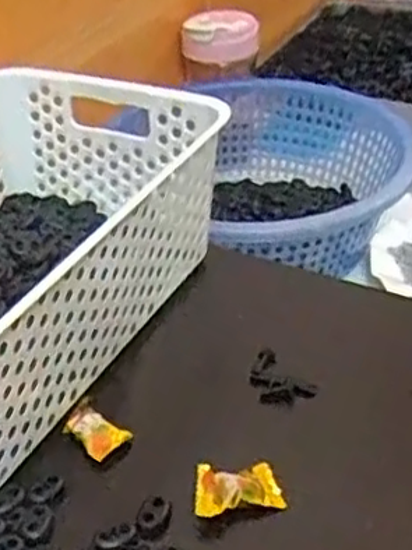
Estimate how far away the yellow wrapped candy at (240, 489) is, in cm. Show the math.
Endpoints: (194, 505), (287, 503)
Real size ≈ 4.7 cm
Apparent size = √((287 − 194)² + (505 − 503)²) = 93 px
Focal length ≈ 830 px
Distance from the camera = focal length × real size ÷ apparent size = 830 × 4.7 ÷ 93 = 41.9 cm
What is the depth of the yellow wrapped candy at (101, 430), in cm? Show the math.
Endpoints: (73, 409), (119, 447)
Real size ≈ 3.4 cm
Apparent size = √((119 − 73)² + (447 − 409)²) = 60 px
Distance from the camera = focal length × real size ÷ apparent size = 830 × 3.4 ÷ 60 = 47.0 cm
